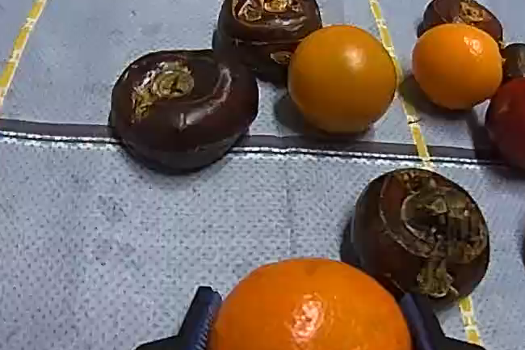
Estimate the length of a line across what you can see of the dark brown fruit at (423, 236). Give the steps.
Actual size ≈ 4.3 cm
Edge pixels: (359, 194), (484, 277)
Apparent size = √((484 − 359)² + (277 − 194)²) = 150 px
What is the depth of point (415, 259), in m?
0.13
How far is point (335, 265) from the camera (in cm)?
10.6
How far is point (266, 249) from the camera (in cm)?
14.3
